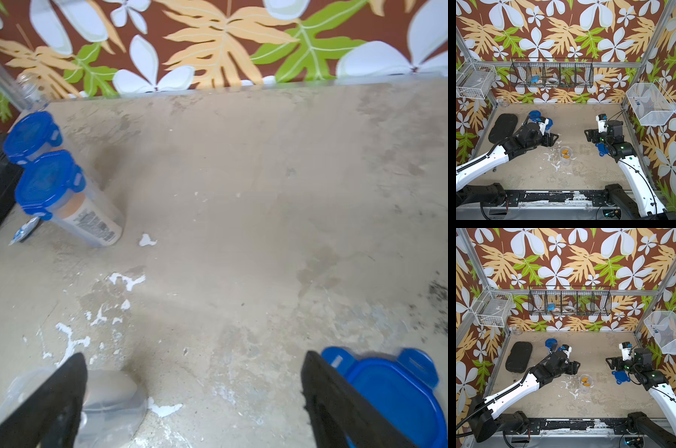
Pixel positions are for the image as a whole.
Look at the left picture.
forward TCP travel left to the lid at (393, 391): 9.1 cm
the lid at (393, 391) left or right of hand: Right
